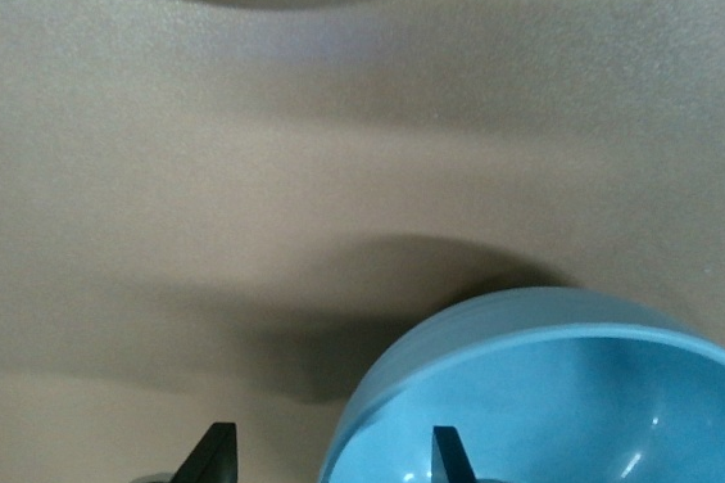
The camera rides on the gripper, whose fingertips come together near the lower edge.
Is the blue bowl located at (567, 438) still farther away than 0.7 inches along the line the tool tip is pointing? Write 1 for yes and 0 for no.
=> 1
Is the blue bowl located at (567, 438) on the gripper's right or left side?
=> right
